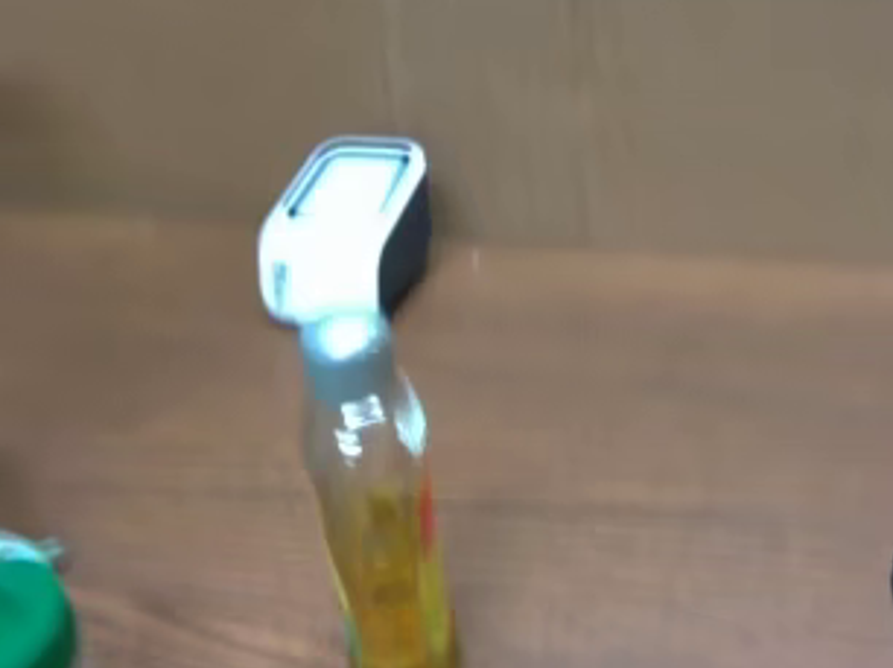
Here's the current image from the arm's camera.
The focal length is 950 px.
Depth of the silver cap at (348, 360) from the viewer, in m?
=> approximately 0.316 m
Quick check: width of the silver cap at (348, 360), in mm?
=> approximately 28 mm
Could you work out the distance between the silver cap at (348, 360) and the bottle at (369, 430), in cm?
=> approximately 2.7 cm
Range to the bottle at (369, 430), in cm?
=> approximately 32.3 cm
